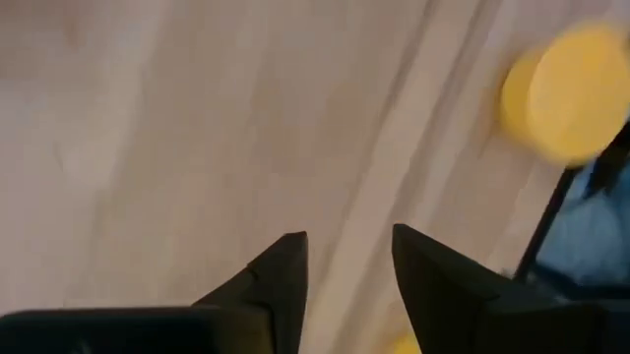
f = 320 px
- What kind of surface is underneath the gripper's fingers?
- A pale, wood-like surface is under the fingers.
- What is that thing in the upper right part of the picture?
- It is a rounded, solid yellow object, too blurry to name for sure.
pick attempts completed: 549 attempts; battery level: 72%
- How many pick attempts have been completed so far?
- 549 attempts have been completed.
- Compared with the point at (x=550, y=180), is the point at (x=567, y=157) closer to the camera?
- Yes.
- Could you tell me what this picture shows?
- It is a blurry view past two dark gripper fingers of a pale, wood-like surface, with a rounded yellow object in the upper right and something blue and black at the right edge.
